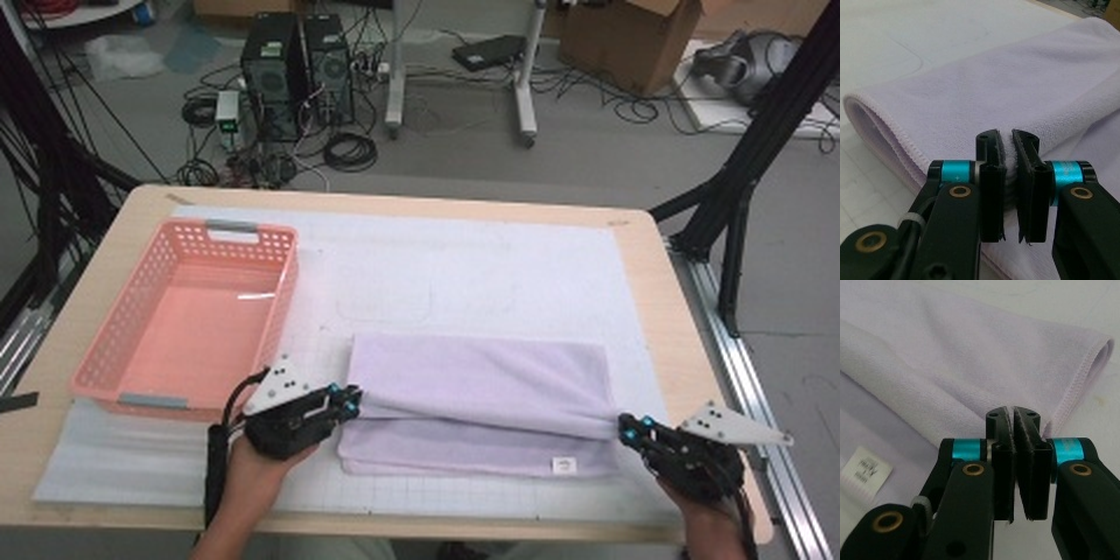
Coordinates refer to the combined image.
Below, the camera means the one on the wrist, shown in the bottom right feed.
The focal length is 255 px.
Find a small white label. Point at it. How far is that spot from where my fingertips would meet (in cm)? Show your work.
Where the fingertips would meet: pixel (1004, 434), depth ~ 11.2 cm
Small white label: pixel (863, 467), depth ~ 15.7 cm
Ahead = object depth - fingertip depth = 15.7 - 11.2 = 4.5 cm
Right of the fingertips ~ -8.4 cm
Down from the fingertips ~ 2.3 cm
Straight-line distance = sqrt(ahead**2 + right**2 + down**2) = sqrt(4.5**2 + (-8.4)**2 + 2.3**2) = 9.8 cm
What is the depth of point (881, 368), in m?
0.166
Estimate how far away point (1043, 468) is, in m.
0.078
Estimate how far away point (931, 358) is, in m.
0.195
